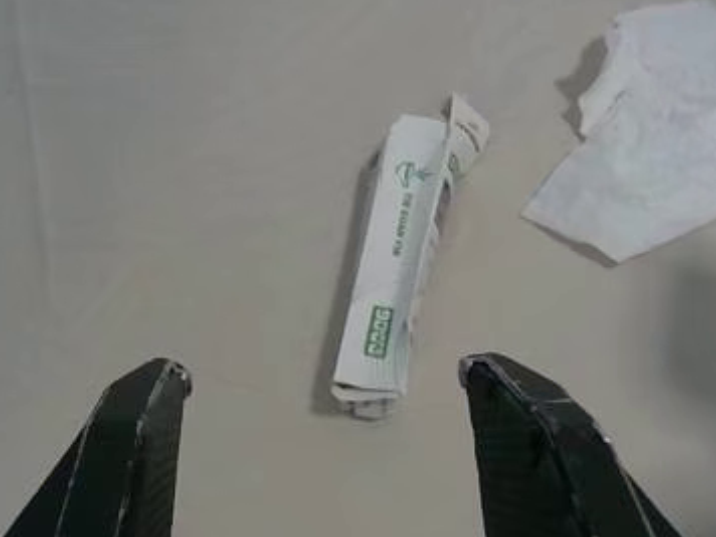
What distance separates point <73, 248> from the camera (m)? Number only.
0.421
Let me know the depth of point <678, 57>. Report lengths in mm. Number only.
410
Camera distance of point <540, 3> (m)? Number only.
0.449
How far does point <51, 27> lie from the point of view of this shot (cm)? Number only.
51.4
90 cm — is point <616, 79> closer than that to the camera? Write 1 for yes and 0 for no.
1
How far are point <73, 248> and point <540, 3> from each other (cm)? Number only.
27.9
